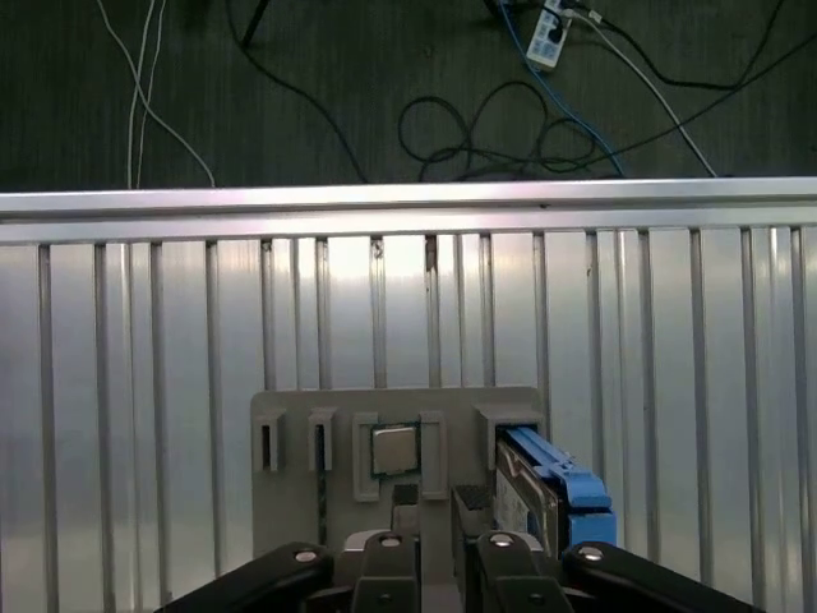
Which is horizontally closer to the image's left edge, the disk at pixel (552, 496) or the chip at pixel (393, 450)?
The chip.

Which of the chip at pixel (393, 450) or the disk at pixel (552, 496) does not have the other one to its right, from the camera's view?
The disk.

